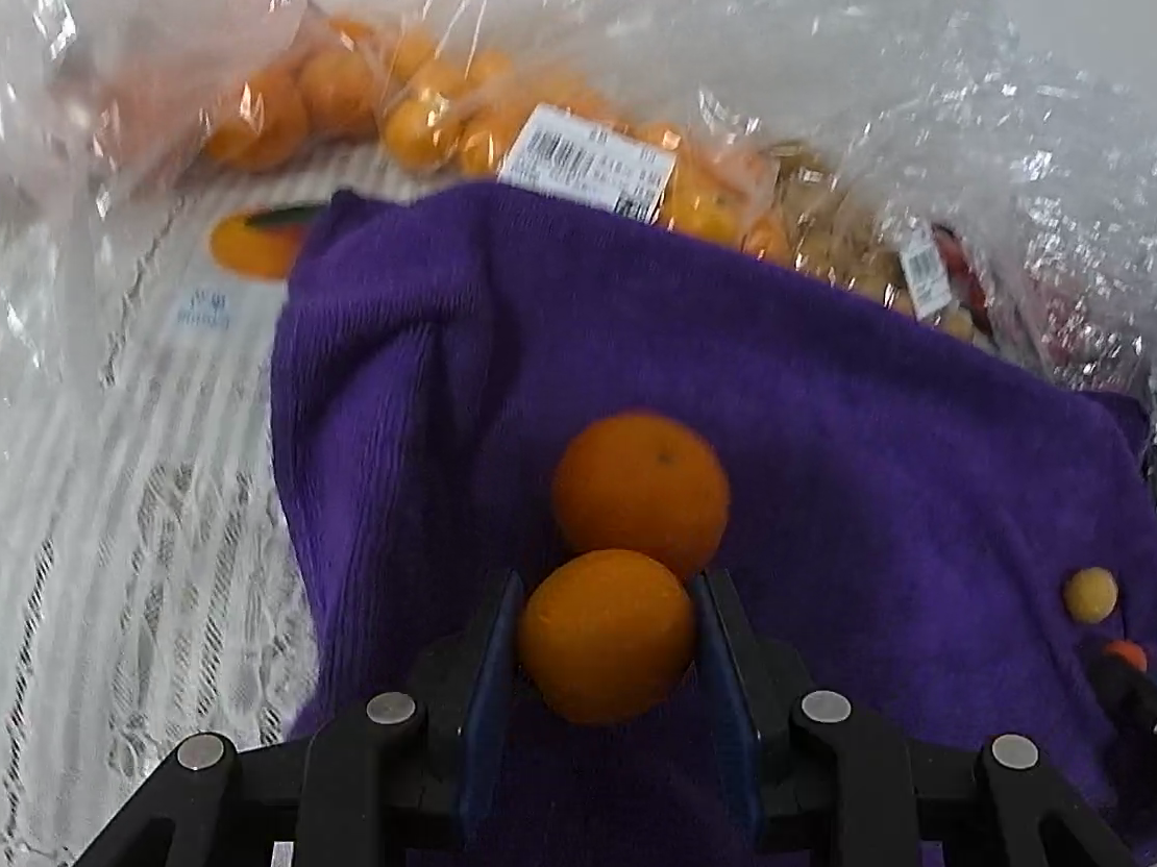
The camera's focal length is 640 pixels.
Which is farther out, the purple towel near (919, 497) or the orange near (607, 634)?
the purple towel
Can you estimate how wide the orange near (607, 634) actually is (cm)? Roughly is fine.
3 cm
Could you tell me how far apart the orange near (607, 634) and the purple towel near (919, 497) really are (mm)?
154 mm
